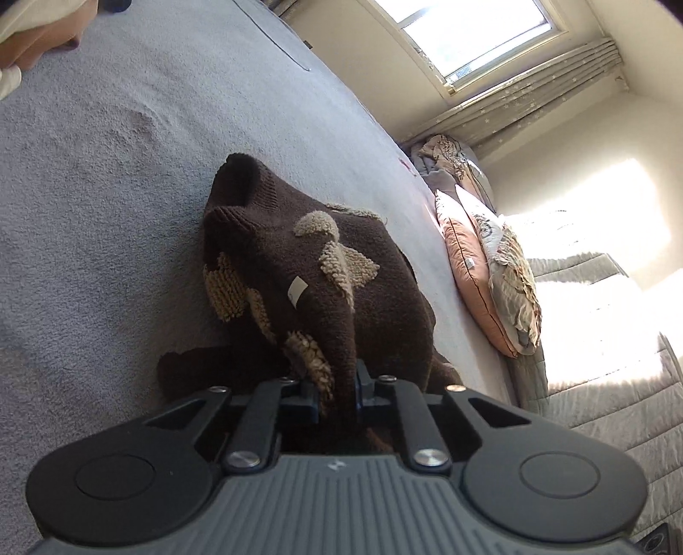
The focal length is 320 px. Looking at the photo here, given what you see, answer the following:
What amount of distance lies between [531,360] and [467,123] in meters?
1.909

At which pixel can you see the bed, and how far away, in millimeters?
[106,171], 197 millimeters

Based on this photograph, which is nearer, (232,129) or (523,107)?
(232,129)

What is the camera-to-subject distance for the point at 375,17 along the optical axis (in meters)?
1.675

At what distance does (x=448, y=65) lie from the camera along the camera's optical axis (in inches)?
77.07

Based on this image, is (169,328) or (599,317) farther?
(599,317)

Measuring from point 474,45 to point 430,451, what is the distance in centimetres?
283.9

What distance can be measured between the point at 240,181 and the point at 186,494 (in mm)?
194

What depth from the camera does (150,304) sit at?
0.191m

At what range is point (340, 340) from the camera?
0.128 meters

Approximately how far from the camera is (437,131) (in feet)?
6.925

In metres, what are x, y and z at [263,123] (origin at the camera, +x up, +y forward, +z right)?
(0.261, 0.445, -0.114)

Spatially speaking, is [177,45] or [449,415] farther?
[177,45]

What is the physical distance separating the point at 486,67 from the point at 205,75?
2.460 meters

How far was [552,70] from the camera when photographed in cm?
153.0

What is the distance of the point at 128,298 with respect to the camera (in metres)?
0.180

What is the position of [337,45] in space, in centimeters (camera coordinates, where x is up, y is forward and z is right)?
(181.1, 184.5, 1.2)

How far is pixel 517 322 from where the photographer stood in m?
0.846

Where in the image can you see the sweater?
(307, 273)
